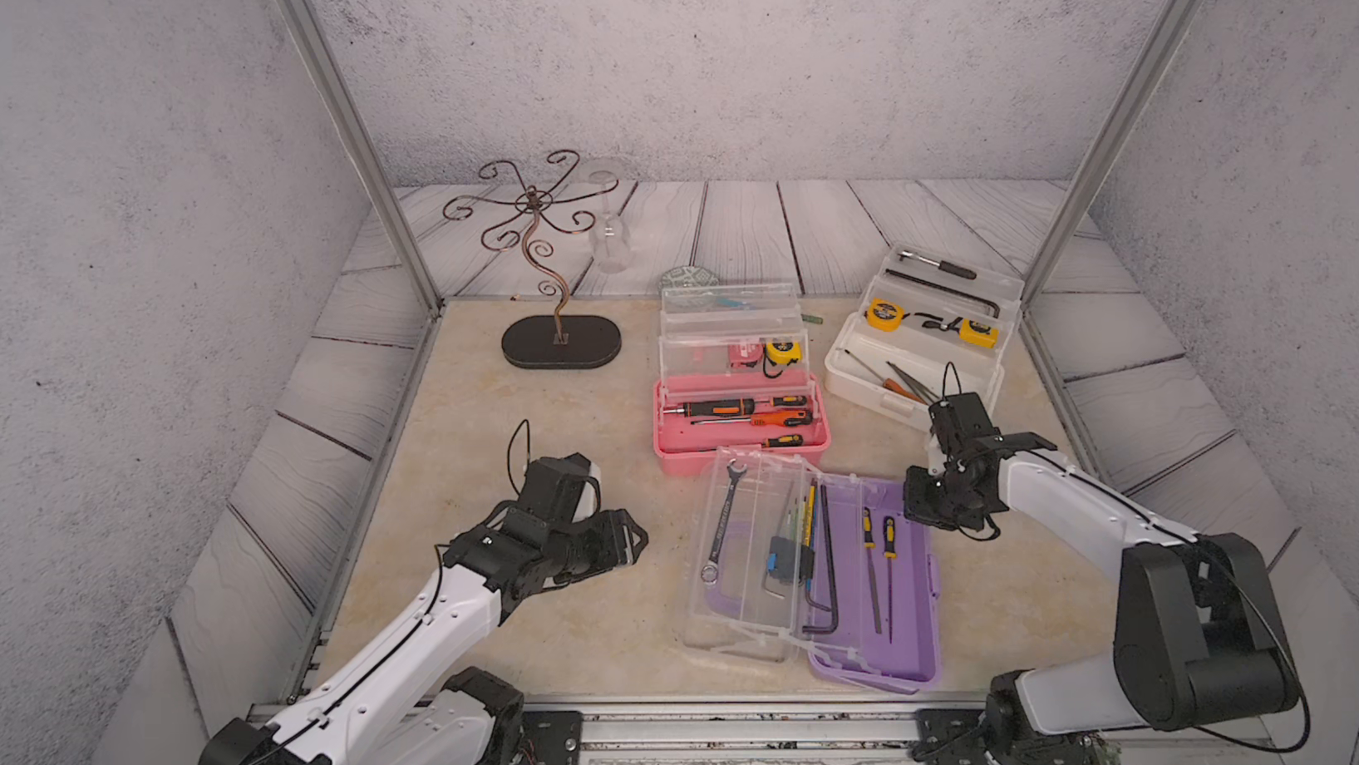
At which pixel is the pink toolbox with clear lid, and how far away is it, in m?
(734, 372), 1.029 m
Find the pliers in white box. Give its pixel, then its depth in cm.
(928, 396), 107.4 cm
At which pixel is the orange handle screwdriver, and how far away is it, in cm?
(765, 417), 103.7 cm
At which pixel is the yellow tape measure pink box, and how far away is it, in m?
(792, 352), 1.028 m
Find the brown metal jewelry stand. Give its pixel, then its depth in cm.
(554, 342), 114.4 cm
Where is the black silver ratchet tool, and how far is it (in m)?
(906, 252), 1.139 m
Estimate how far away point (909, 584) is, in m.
0.868
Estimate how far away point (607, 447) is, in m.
1.023
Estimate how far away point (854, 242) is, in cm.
118.2
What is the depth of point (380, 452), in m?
1.072
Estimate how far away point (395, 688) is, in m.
0.466
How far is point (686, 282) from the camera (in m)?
1.224
